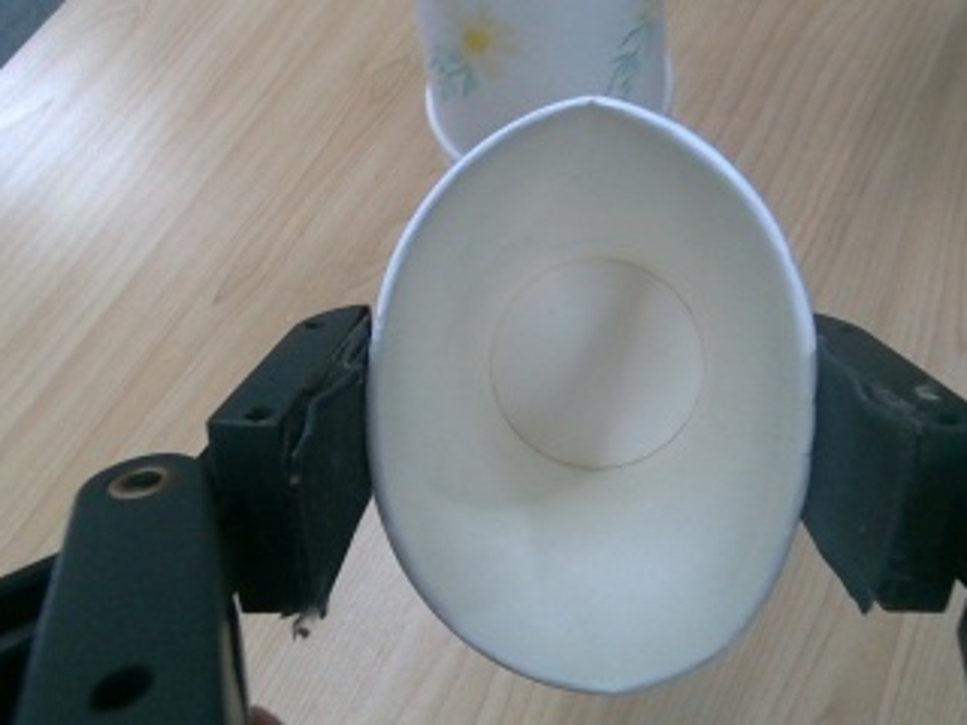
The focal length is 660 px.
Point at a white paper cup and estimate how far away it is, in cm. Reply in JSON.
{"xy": [521, 52], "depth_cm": 14.8}
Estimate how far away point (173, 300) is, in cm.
29.7
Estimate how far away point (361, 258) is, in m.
0.29
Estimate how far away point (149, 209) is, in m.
0.32
